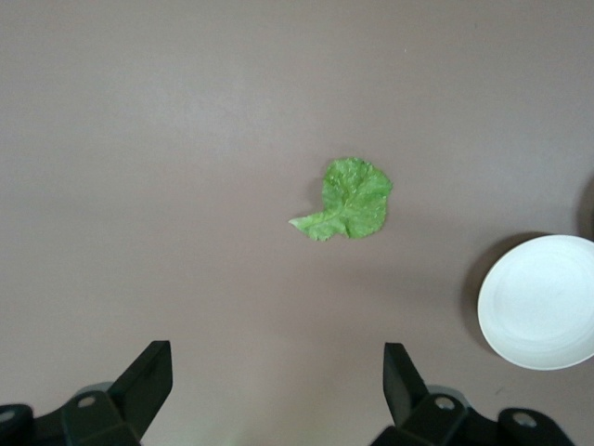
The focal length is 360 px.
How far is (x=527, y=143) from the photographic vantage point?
21.76 inches

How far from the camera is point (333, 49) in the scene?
1.796 ft

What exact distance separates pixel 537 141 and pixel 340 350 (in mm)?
466

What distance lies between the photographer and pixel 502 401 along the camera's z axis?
62.9 cm

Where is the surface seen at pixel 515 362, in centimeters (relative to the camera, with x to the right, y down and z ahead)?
(35.4, 22.3, 58.5)

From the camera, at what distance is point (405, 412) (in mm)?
118

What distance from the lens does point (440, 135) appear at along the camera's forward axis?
55.9cm

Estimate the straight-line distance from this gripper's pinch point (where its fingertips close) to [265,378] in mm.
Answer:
534

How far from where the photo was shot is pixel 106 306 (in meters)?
0.646

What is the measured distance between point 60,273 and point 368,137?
0.588 metres

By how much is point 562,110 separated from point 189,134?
58.0 centimetres

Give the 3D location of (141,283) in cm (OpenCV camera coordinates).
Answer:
(-28.1, 10.1, 63.5)

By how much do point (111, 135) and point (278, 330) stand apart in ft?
1.424

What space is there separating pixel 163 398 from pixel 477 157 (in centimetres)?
56.4

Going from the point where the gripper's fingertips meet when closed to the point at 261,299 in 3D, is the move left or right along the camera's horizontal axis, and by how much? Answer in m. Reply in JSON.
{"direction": "left", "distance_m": 0.057}

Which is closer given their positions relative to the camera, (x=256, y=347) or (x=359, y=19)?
(x=359, y=19)

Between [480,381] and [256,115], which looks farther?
[480,381]

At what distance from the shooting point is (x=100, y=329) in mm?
656

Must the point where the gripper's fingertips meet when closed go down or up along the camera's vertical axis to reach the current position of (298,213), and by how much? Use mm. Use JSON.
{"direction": "up", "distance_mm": 85}

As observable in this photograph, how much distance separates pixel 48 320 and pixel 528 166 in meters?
0.870

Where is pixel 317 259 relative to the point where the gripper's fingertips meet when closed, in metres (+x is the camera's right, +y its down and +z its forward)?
(0.040, -0.007, 0.443)

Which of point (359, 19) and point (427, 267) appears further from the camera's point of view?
point (427, 267)

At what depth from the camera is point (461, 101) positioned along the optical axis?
1.800ft

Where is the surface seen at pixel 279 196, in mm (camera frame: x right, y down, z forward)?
(-33, -50, 592)

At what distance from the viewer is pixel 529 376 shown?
618 millimetres
